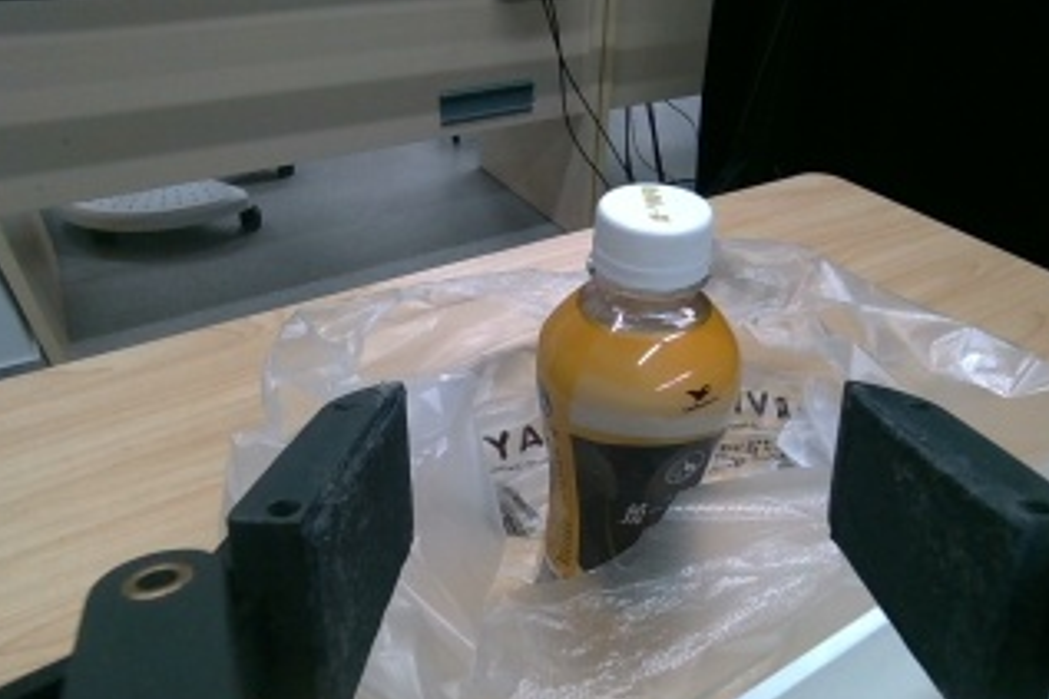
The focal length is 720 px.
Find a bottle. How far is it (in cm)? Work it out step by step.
Location: (640, 349)
Endpoints: (541, 383), (739, 375)
Size in pixels = √((739 − 541)² + (383 − 375)²) = 198 px
Physical size ≈ 5.4 cm
Distance = focal length × physical size ÷ size in pixels = 720 × 5.4 ÷ 198 = 19.6 cm
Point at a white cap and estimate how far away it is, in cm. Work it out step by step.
Location: (653, 230)
Endpoints: (593, 238), (713, 238)
Size in pixels = 713 − 593 = 120 px
Physical size ≈ 2.9 cm
Distance = focal length × physical size ÷ size in pixels = 720 × 2.9 ÷ 120 = 17.4 cm
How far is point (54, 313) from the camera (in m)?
1.36
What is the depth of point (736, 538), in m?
0.18
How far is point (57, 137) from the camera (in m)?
1.13
